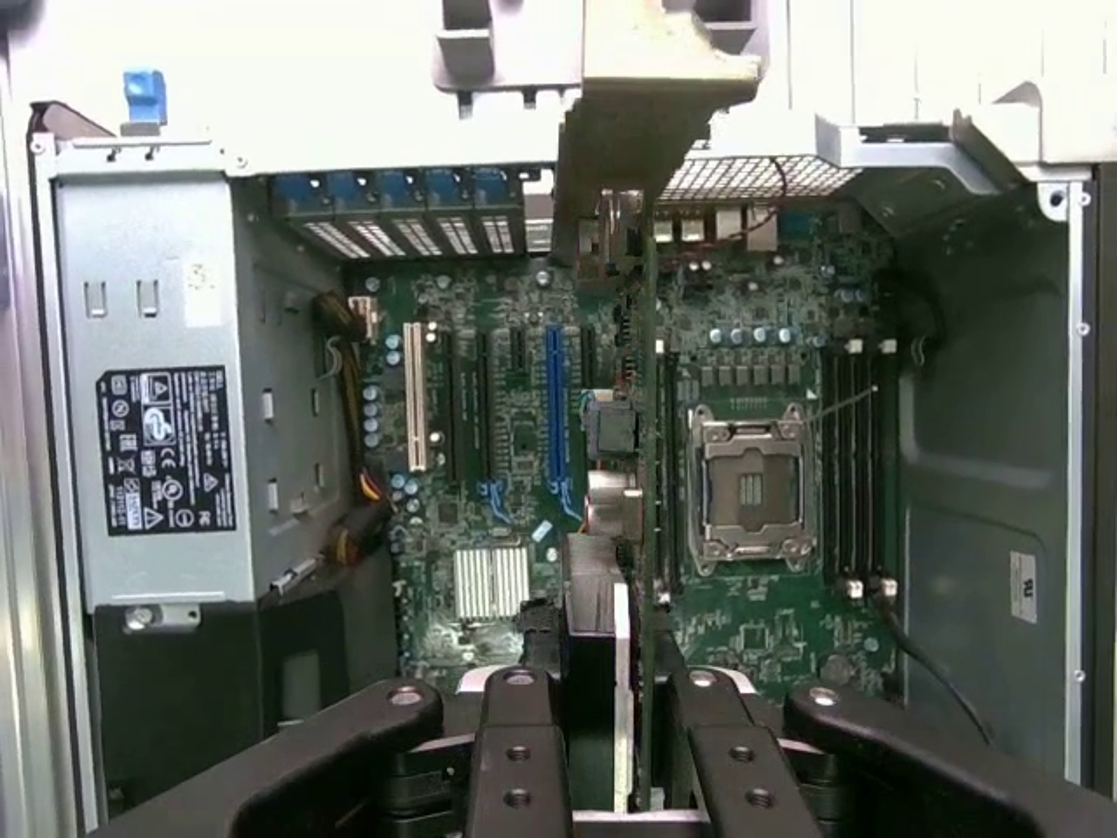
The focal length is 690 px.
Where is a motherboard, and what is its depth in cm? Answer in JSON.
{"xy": [498, 411], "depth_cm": 41.2}
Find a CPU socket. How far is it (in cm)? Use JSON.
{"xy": [751, 475], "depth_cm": 41.5}
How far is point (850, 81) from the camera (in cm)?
42.7
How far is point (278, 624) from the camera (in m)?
0.278
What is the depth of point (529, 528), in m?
0.415
